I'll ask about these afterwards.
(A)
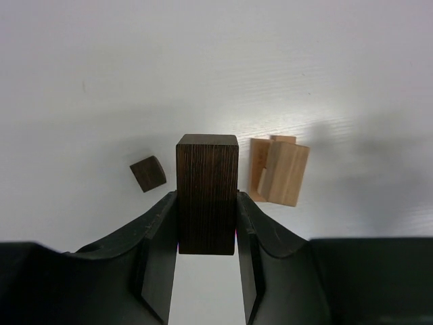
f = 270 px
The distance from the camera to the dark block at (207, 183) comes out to 131 mm.
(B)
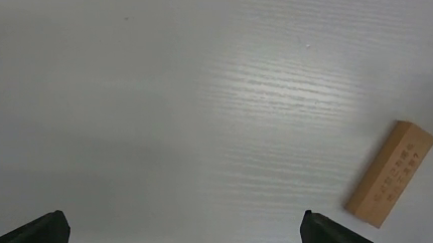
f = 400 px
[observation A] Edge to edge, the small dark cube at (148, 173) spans 32 mm.
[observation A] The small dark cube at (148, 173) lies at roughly 300 mm from the camera.
